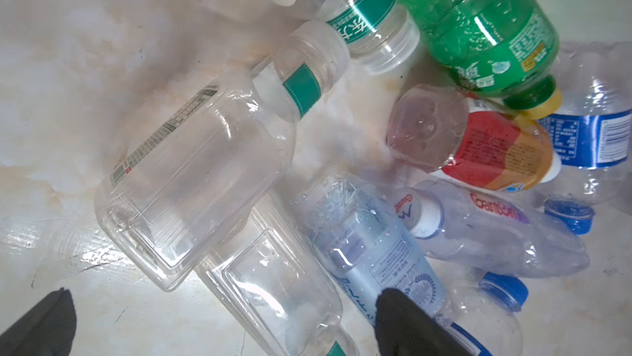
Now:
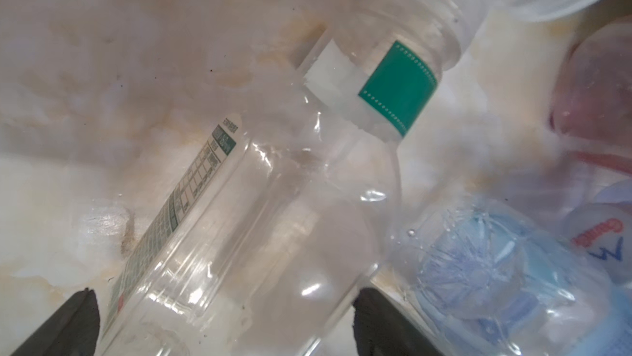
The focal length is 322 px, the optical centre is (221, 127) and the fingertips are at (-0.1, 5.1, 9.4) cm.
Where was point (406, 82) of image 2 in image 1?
[306, 87]
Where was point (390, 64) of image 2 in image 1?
[299, 75]
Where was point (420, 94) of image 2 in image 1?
[313, 96]
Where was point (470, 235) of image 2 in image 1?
[335, 192]
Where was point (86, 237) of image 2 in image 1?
[90, 157]
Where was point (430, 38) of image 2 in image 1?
[319, 67]
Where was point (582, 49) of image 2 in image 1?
[401, 99]
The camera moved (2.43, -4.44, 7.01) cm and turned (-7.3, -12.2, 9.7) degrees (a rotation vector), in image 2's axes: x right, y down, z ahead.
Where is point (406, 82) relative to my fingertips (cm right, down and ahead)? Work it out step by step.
In image 1: (306, 87)
Lens distortion: small
With the camera's turn undone = (306, 87) rotated by (7.3, 12.2, -9.7) degrees = (376, 18)
Disparity in y = 18 - 82 = -64 px
Pixels from centre = 18 - 127 = -109 px
Depth = (focal length × move down - pixels from centre × move ahead) / disparity = (322 × (-4.44) - (-109) × 7.01) / (-64) = (-1429.68 - (-764.09)) / (-64) = -665.59 / (-64) = 10.4 cm
Right of the camera ≈ 6.0 cm
Down from the camera ≈ -1.3 cm
From the fingertips = (right, down, depth) - fingertips = (6.0, -1.3, 10.4) - (-0.1, 5.1, 9.4) = (6.1, -6.4, 1.0) cm
Between the fingers? no
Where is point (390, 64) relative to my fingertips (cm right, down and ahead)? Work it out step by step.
In image 1: (299, 75)
Lens distortion: small
With the camera's turn undone = (299, 75) rotated by (7.3, 12.2, -9.7) degrees = (365, 6)
Disparity in y = 6 - 64 = -58 px
Pixels from centre = 6 - 127 = -121 px
Depth = (focal length × move down - pixels from centre × move ahead) / disparity = (322 × (-4.44) - (-121) × 7.01) / (-58) = (-1429.68 - (-848.21)) / (-58) = -581.47 / (-58) = 10.0 cm
Right of the camera ≈ 5.2 cm
Down from the camera ≈ -1.8 cm
From the fingertips = (right, down, depth) - fingertips = (5.2, -1.8, 10.0) - (-0.1, 5.1, 9.4) = (5.3, -6.9, 0.6) cm
Between the fingers? no
